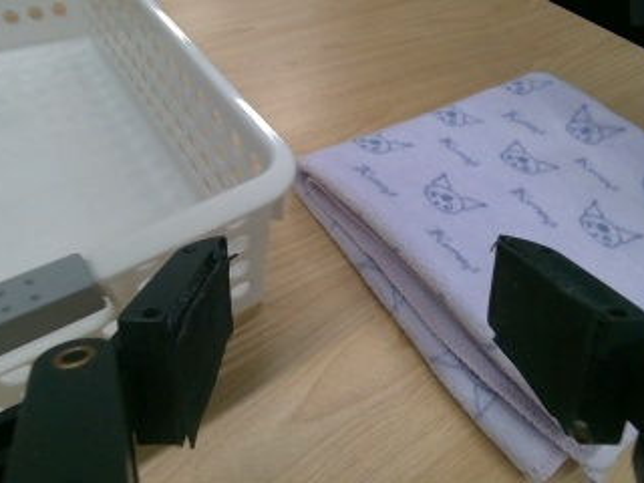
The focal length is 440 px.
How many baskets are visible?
There is one basket visible.
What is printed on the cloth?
The cloth has a repeated print of a cartoon character's face and cursive writing.
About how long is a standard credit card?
About 8.6 centimetres
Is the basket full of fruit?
No, there is no fruit to be seen in the basket.
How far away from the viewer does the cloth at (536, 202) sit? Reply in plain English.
Close to 8.6 in.
